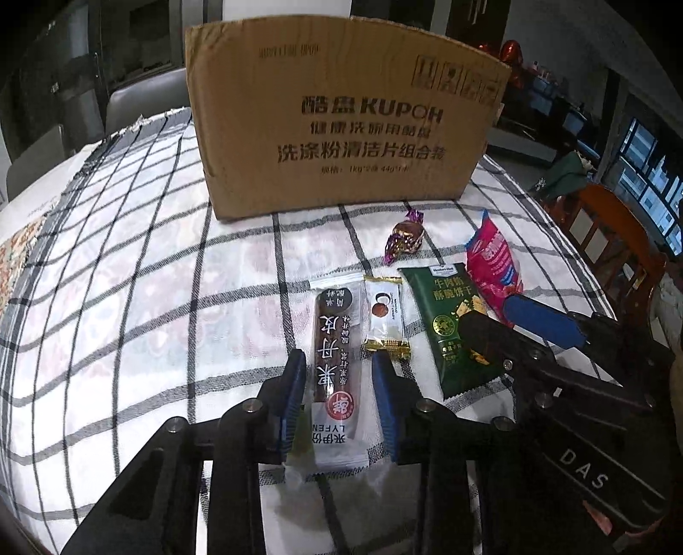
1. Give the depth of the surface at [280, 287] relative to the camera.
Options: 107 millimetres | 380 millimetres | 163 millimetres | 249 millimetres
163 millimetres
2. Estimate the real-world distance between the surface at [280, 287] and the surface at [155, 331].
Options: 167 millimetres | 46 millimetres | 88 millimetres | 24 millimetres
88 millimetres
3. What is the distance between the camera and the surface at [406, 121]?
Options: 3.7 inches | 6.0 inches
6.0 inches
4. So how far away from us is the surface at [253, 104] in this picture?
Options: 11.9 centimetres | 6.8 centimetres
11.9 centimetres
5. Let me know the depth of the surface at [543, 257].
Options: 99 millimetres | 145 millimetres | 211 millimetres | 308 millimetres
211 millimetres
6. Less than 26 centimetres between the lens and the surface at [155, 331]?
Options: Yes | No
Yes
